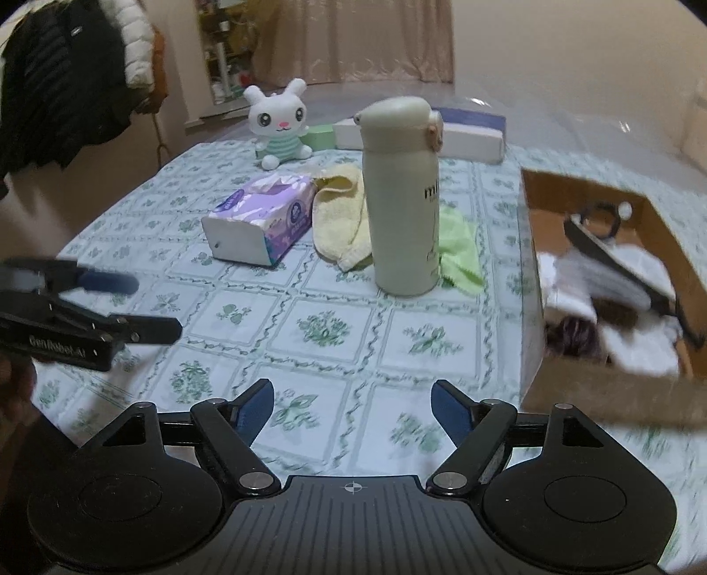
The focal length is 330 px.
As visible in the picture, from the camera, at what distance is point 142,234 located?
491 millimetres

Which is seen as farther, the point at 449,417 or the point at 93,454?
the point at 449,417

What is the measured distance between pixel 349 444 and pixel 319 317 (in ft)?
0.427

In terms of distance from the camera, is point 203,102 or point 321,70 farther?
point 321,70

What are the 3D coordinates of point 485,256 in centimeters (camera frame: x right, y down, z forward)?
(15.1, -5.7, 35.3)

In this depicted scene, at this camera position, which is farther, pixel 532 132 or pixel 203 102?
pixel 203 102

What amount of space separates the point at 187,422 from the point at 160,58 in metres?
1.524

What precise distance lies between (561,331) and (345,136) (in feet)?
1.987

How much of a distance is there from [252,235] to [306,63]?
215.9 centimetres

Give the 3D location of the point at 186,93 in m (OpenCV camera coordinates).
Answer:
(-0.954, -1.218, 1.427)

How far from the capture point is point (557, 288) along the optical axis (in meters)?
0.234

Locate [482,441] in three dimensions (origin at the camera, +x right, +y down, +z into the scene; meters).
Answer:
(0.031, 0.033, 0.071)

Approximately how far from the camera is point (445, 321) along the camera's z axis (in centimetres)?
29.1

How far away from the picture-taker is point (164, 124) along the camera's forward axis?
141.5cm

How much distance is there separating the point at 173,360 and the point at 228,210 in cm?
18.1

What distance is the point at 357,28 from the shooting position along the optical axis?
5.076 ft

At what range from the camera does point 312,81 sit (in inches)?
74.33

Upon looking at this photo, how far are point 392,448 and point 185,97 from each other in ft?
6.648

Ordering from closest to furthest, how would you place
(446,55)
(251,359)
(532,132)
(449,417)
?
(449,417)
(251,359)
(532,132)
(446,55)

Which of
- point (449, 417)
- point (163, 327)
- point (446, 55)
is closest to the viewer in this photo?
point (449, 417)

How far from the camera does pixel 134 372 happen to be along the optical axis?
0.280 m

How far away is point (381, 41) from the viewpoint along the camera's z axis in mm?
1589

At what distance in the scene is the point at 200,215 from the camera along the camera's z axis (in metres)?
0.508
